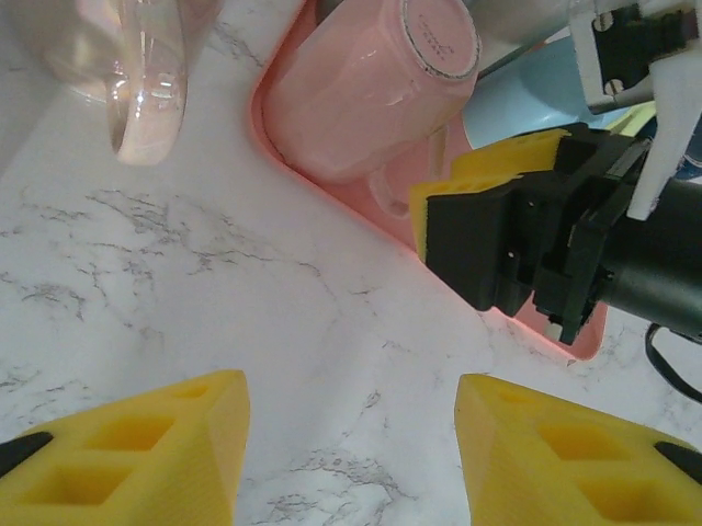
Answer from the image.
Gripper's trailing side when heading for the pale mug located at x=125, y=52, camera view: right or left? right
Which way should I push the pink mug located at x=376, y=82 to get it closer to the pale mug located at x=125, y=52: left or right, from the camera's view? left
